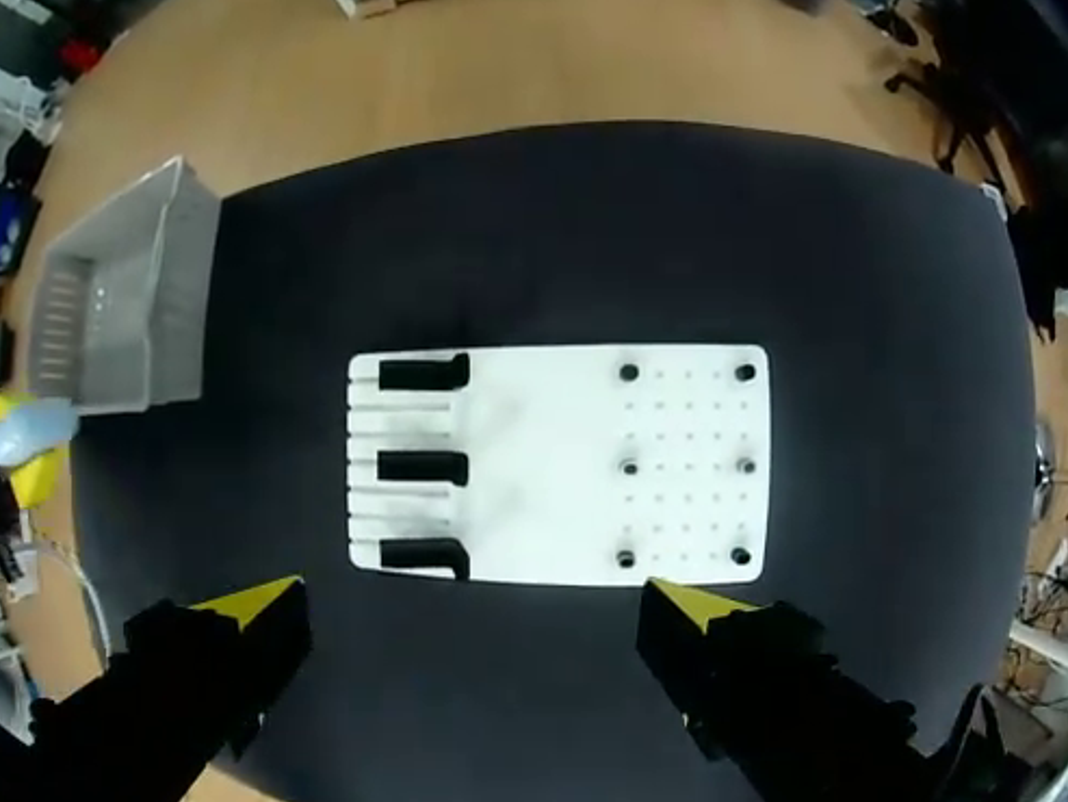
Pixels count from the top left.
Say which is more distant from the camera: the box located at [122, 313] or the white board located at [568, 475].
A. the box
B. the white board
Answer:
A
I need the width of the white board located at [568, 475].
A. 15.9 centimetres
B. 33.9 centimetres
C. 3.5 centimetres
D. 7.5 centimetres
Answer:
A
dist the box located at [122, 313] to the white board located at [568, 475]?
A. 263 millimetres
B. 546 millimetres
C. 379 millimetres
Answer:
B
